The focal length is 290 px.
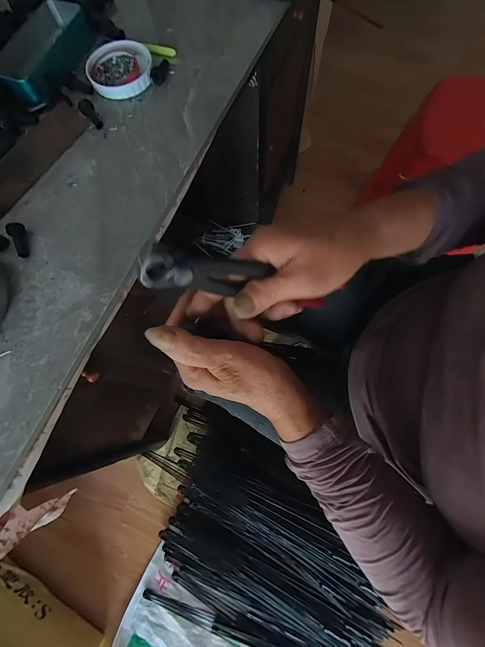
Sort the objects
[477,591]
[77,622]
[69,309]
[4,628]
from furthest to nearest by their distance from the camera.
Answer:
[77,622], [4,628], [69,309], [477,591]

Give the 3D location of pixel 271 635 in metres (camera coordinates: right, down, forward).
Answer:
(0.085, 0.897, 0.834)

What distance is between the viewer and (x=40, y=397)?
11.31 inches

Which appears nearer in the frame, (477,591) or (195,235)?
(477,591)

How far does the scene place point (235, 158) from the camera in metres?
0.813

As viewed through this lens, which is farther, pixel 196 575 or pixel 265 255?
pixel 196 575

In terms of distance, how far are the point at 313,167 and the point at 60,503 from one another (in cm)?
148.2

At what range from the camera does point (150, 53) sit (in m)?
0.416

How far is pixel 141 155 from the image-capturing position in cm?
36.8

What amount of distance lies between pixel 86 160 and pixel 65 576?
1.209m

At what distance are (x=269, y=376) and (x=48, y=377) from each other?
229 mm

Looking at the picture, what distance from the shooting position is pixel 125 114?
1.292ft

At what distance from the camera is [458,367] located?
224 mm

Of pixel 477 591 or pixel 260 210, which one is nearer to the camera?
pixel 477 591

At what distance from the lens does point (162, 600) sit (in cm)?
88.9

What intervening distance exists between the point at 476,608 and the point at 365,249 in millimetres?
239

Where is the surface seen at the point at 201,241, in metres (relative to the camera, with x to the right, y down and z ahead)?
(-0.168, -0.335, 1.185)

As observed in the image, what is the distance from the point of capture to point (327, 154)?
1327mm

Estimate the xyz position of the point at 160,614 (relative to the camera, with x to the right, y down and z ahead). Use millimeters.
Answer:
(-250, 888, 885)

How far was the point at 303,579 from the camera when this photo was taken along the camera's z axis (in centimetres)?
77.9

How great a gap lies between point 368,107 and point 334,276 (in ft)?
5.168

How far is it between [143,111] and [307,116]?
3.866ft

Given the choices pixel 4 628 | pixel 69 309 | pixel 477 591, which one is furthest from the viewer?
pixel 4 628
